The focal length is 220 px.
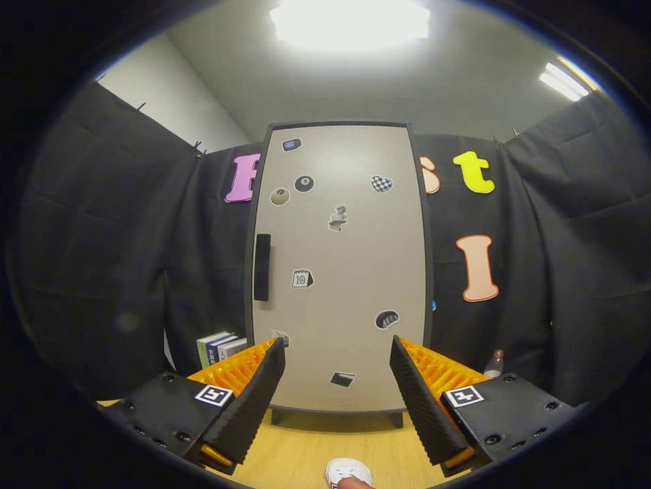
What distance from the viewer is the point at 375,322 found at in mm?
379

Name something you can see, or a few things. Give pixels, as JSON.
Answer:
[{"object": "pale ceiling", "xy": [447, 68]}, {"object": "wooden floor", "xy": [311, 448]}, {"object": "bright panel", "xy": [348, 24]}, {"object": "plain wall", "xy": [175, 101]}, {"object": "strip lamp", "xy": [561, 83]}]

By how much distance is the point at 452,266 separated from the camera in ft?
2.491

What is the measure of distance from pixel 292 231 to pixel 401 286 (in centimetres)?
23.8

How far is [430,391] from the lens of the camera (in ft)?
0.239

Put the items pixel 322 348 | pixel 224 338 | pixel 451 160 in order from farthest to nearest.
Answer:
pixel 451 160 > pixel 224 338 > pixel 322 348

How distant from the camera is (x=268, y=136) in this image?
479mm

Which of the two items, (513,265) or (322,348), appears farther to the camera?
(513,265)

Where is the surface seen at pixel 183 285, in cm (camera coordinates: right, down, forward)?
(-70.0, 21.8, 91.1)

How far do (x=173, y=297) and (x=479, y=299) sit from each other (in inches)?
53.95

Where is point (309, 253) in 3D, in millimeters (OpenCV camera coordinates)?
(-30, 19, 416)

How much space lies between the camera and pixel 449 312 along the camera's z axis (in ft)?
2.382

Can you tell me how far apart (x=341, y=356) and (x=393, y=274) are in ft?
0.681

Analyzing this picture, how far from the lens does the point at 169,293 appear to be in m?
0.889

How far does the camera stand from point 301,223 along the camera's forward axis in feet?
1.403

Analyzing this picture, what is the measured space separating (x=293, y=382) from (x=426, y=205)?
49.6 cm

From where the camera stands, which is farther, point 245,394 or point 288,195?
point 288,195

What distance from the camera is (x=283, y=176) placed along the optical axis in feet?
1.479
